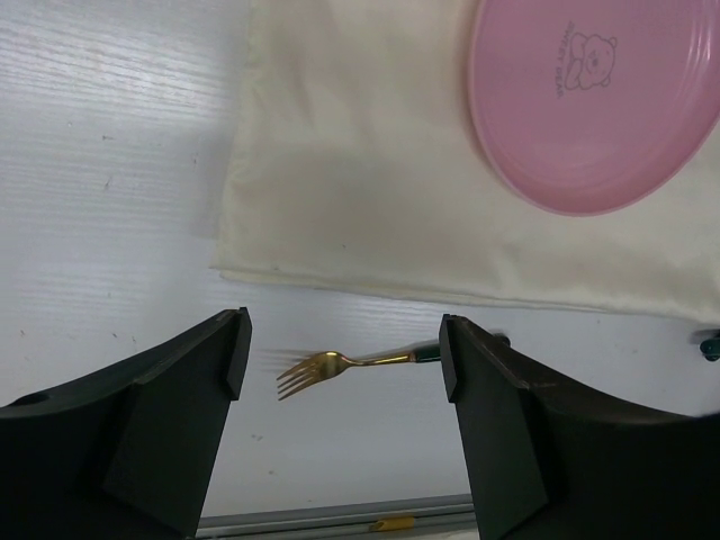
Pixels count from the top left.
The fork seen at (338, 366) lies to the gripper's left.
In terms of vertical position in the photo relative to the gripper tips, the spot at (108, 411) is further down.
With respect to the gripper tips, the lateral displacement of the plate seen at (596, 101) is 16.6cm right.
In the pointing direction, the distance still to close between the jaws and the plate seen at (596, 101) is 20.0cm.
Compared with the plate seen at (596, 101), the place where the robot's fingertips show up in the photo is lower.
